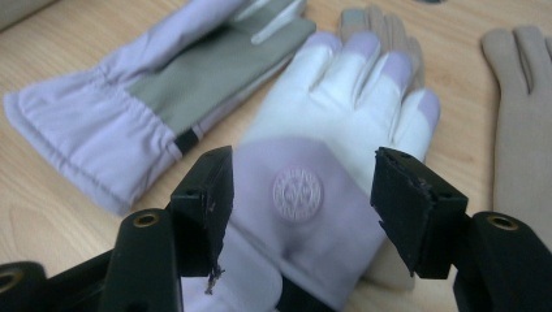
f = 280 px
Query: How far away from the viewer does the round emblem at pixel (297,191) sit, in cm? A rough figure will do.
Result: 15 cm
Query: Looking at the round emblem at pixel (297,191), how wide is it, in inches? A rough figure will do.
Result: 1 in
